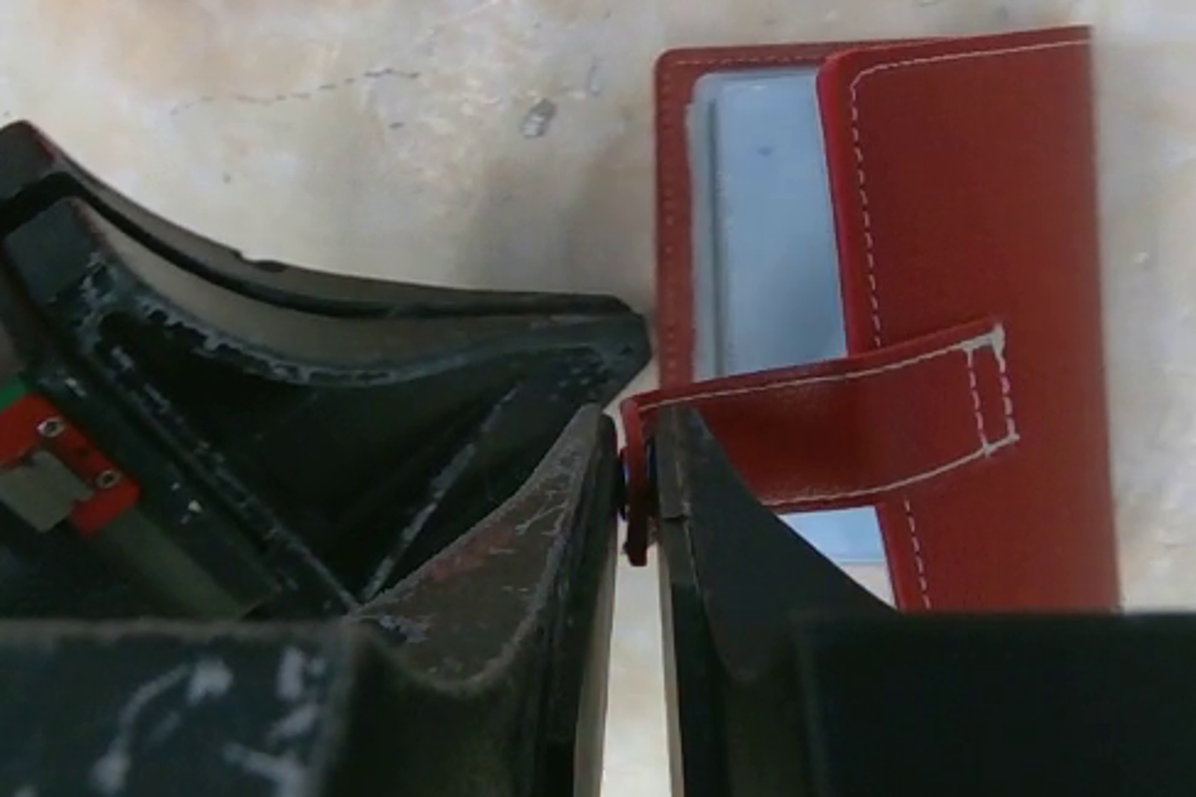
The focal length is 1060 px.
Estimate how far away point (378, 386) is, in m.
0.169
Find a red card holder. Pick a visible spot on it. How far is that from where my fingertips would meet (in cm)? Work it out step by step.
Where the fingertips would meet: pixel (641, 425), depth ≈ 14.9 cm
Red card holder: pixel (947, 430), depth ≈ 15.5 cm
Ahead = object depth - fingertip depth = 15.5 - 14.9 = 0.6 cm
Right of the fingertips ≈ 4.5 cm
Down from the fingertips ≈ 0.2 cm
Straight-line distance = sqrt(ahead^2 + right^2 + down^2) = sqrt(0.6^2 + 4.5^2 + 0.2^2) = 4.5 cm
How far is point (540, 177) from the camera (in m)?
0.232
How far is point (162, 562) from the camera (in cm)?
12.8
